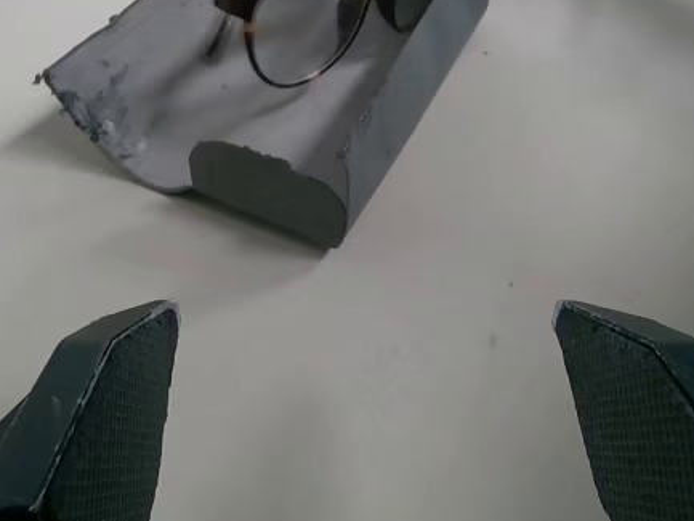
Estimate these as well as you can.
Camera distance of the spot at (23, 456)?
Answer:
0.059 metres
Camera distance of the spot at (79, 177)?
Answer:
0.226 metres
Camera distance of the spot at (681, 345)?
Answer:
0.078 metres
